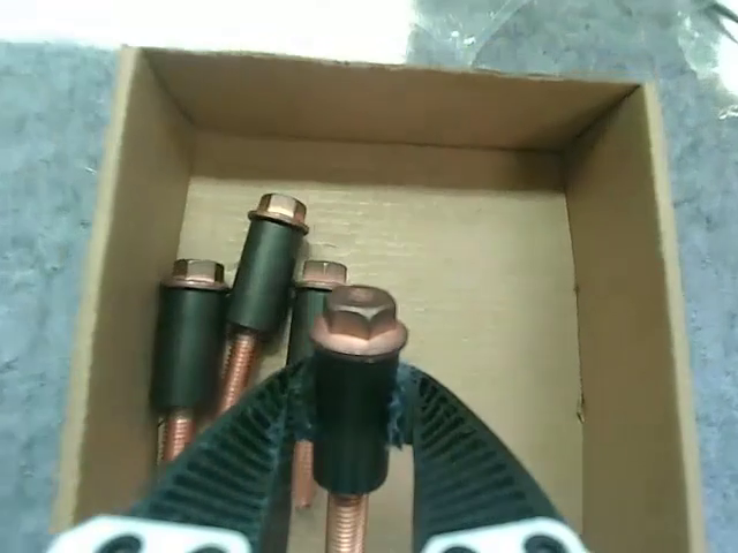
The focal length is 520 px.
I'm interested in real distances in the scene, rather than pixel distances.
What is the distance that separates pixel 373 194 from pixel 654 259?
0.310 feet

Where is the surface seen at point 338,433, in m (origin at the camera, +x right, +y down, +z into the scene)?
(-0.009, 0.034, 0.112)

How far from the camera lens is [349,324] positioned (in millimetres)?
107

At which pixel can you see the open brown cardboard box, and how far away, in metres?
[381, 104], 0.165 metres

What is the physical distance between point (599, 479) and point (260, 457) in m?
0.126

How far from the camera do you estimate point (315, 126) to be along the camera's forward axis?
180mm

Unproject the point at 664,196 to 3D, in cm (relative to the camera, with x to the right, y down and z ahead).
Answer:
(7.9, -2.3, 14.7)

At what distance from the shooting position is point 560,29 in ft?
0.701

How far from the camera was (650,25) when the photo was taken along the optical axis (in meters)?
0.219

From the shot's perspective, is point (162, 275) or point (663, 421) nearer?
point (663, 421)

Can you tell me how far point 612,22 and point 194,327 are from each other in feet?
0.670

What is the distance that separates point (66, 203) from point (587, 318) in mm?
185

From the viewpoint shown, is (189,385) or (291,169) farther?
(291,169)

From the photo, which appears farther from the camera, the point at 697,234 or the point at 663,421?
the point at 697,234

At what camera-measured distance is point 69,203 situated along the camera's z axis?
17.9cm

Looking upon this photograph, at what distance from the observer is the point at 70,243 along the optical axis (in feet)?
0.580

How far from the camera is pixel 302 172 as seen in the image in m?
0.189

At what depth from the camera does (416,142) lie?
0.631 ft
